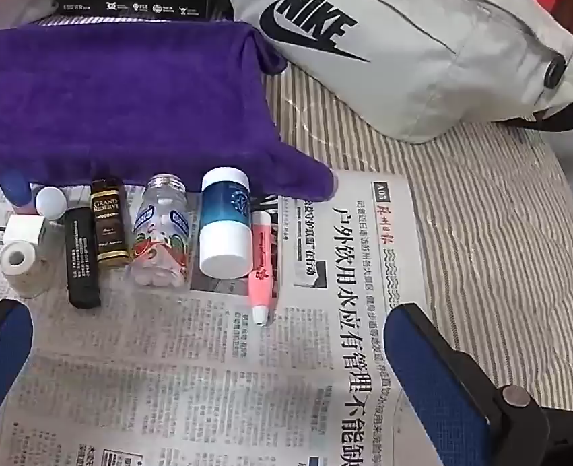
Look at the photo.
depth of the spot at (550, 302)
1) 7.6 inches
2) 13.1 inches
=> 2)
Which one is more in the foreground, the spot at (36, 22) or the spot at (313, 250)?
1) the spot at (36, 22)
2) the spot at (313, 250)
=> 2)
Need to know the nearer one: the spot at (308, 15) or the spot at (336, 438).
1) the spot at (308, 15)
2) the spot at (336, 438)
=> 2)
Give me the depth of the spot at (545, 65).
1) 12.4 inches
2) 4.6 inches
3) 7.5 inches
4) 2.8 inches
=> 1)
